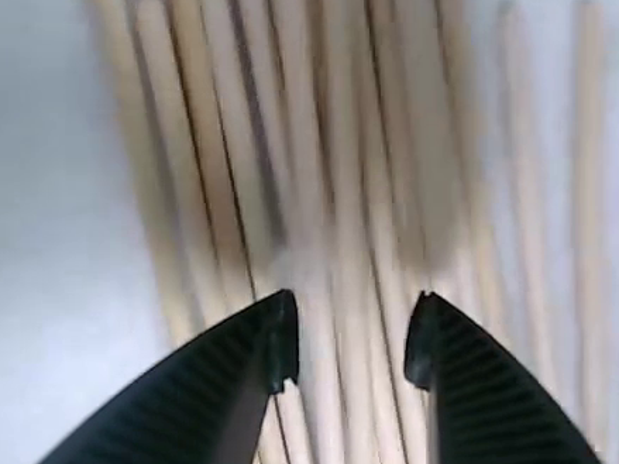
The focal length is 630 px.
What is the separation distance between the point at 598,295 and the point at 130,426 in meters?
0.111

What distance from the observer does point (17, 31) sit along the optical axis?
123mm

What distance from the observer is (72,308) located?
0.138m

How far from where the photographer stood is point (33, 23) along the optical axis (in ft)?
0.403

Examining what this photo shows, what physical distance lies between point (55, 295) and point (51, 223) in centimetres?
1.6

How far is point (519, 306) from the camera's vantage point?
0.150 metres

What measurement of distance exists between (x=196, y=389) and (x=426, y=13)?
8.6 cm

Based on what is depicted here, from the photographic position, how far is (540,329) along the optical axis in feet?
0.495

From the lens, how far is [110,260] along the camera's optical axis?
0.136 meters

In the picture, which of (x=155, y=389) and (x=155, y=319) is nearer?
(x=155, y=389)

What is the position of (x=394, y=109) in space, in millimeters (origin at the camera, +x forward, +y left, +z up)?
(134, -18, 26)

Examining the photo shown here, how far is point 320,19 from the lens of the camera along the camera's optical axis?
5.02 inches

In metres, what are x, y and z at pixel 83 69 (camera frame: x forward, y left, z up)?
(0.126, 0.045, 0.032)

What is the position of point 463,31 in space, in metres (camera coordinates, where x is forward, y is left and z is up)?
(0.132, -0.032, 0.042)

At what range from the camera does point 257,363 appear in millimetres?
111

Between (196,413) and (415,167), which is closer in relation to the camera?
(196,413)

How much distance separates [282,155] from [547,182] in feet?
0.200

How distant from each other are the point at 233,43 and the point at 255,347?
0.197 ft

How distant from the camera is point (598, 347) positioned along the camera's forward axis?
154 mm

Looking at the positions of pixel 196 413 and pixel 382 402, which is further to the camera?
pixel 382 402

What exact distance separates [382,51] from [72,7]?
0.062 meters
